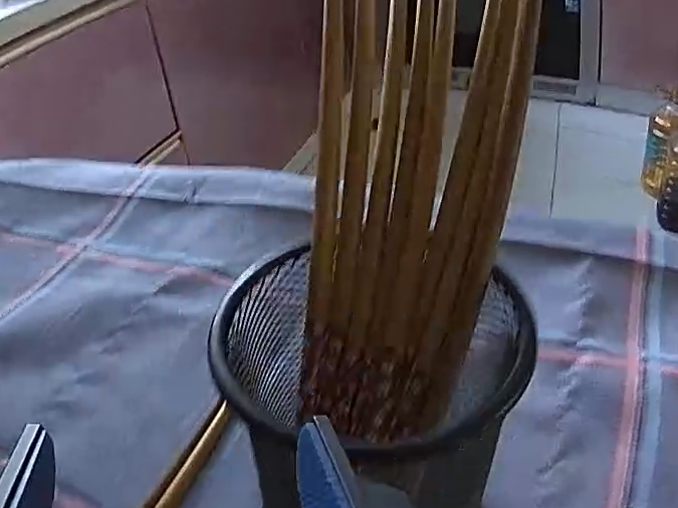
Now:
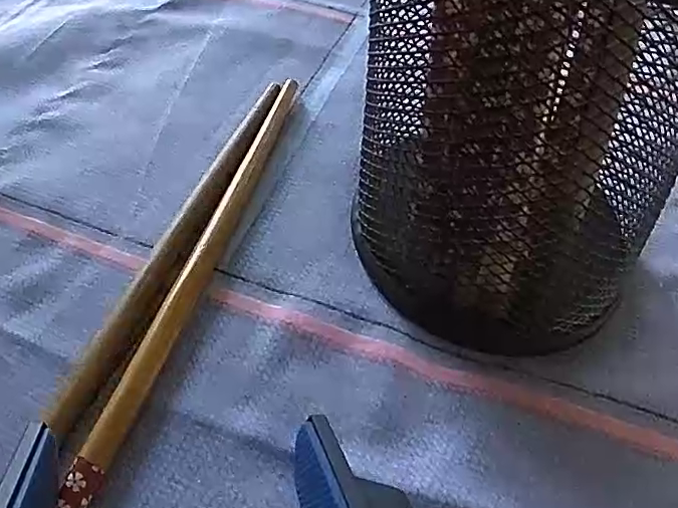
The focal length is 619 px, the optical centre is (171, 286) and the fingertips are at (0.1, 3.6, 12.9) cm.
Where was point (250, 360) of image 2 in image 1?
out of view
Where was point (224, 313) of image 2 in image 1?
out of view
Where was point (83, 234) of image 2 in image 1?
[80, 503]
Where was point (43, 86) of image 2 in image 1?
[62, 366]
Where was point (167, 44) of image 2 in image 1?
[157, 331]
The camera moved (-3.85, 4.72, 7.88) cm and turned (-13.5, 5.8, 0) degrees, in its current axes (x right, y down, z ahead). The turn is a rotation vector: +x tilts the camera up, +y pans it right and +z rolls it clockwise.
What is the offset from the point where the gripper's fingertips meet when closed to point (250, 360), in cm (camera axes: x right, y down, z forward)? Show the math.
Same point in image 1: out of view, so can't triangulate
Depth by eye ≈ 14.4 cm
Right of the camera = (x − centre x) × depth ÷ focal length = (250 − 171) × 14.4 ÷ 619 = 1.8 cm
Down from the camera = (y − centre y) × depth ÷ focal length = (360 − 286) × 14.4 ÷ 619 = 1.7 cm
From the fingertips = (right, down, depth) − fingertips = (1.8, 1.7, 14.4) − (0.1, 3.6, 12.9) = (1.7, -1.9, 1.5) cm
Between the fingers? no
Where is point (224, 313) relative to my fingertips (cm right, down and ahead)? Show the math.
Same point in image 1: out of view, so can't triangulate
Depth by eye ≈ 15.3 cm
Right of the camera = (x − centre x) × depth ÷ focal length = (224 − 171) × 15.3 ÷ 619 = 1.3 cm
Down from the camera = (y − centre y) × depth ÷ focal length = (313 − 286) × 15.3 ÷ 619 = 0.7 cm
From the fingertips = (right, down, depth) − fingertips = (1.3, 0.7, 15.3) − (0.1, 3.6, 12.9) = (1.2, -2.9, 2.4) cm
Between the fingers? no
